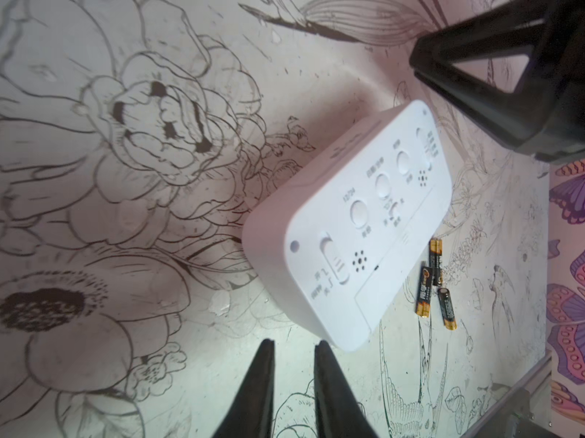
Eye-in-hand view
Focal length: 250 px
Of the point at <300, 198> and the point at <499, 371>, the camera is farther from the point at <499, 371>.
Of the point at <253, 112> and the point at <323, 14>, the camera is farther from the point at <323, 14>.
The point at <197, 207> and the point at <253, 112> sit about six centimetres from each other.
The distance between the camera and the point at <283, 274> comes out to eleven centimetres.
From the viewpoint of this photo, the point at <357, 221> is twelve centimetres away.
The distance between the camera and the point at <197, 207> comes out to twelve centimetres.
